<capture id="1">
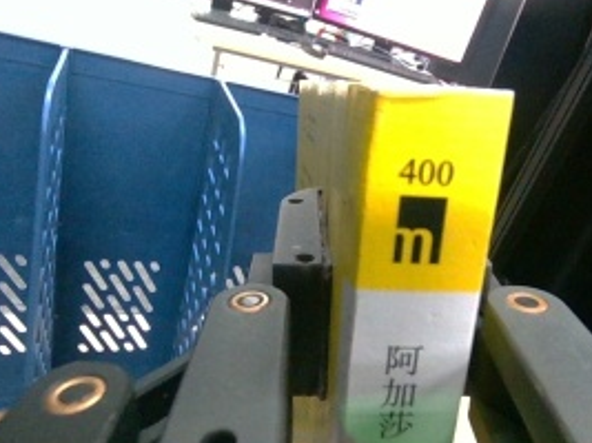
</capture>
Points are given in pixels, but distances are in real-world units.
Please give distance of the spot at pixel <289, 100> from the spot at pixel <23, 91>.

About 150 mm

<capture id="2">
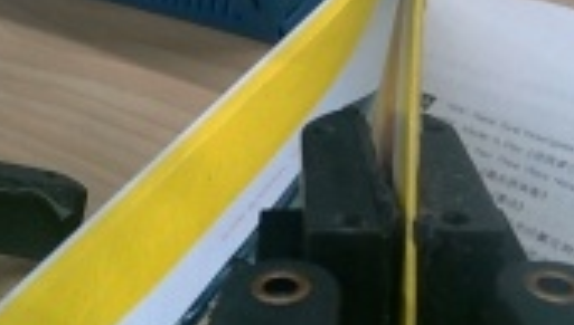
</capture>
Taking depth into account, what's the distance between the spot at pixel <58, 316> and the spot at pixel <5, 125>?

About 116 mm

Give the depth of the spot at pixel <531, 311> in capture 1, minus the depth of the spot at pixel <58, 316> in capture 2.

-98 mm

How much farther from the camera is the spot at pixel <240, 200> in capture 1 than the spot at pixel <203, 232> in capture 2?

151 mm

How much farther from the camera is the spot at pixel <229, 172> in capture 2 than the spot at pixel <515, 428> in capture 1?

121 mm

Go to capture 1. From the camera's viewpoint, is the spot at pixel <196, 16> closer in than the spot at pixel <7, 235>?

No

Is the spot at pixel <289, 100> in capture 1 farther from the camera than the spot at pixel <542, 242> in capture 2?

Yes

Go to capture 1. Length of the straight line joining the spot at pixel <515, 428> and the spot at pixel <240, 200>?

About 281 mm

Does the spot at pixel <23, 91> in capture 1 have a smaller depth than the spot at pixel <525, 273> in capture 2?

No

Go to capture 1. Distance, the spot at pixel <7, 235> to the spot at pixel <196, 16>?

About 1575 mm

